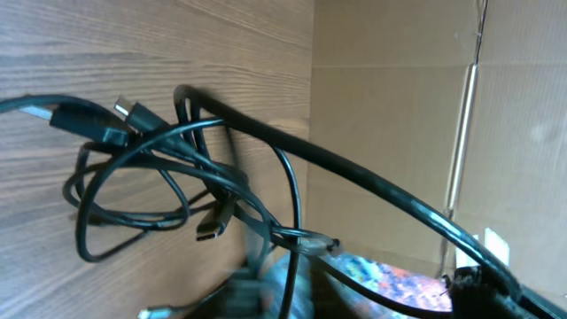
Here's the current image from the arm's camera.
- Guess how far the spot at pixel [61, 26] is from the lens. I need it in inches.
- 13.0 in
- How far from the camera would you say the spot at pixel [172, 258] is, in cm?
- 51.6 cm
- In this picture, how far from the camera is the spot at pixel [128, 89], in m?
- 0.409 m
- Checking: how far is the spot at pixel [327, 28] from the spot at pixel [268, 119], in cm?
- 37.0 cm
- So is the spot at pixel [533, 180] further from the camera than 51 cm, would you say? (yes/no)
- Yes
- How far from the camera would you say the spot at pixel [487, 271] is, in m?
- 0.102 m
